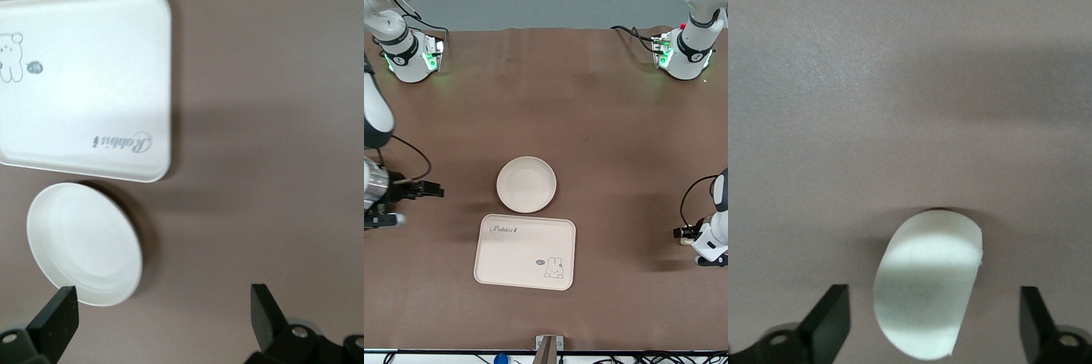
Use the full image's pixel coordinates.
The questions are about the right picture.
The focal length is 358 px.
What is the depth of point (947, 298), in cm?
15.1
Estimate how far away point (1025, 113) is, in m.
0.160
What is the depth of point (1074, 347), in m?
0.106
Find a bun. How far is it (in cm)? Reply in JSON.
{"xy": [925, 295], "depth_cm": 15.0}
